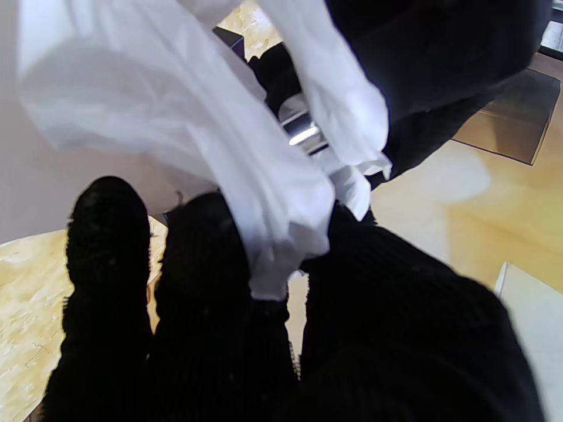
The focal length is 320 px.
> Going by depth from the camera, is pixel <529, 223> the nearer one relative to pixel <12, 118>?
No
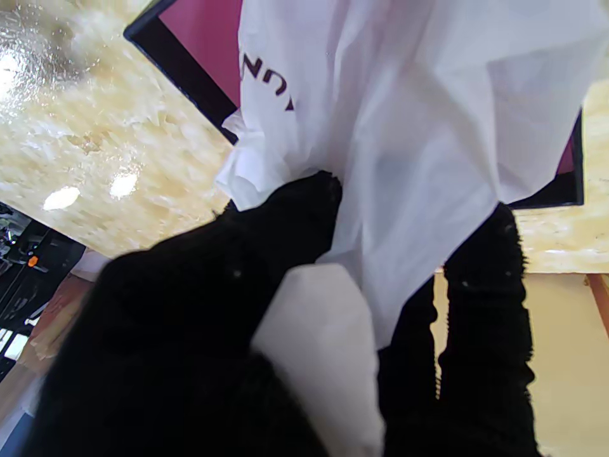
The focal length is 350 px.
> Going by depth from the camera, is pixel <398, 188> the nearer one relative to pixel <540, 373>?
Yes
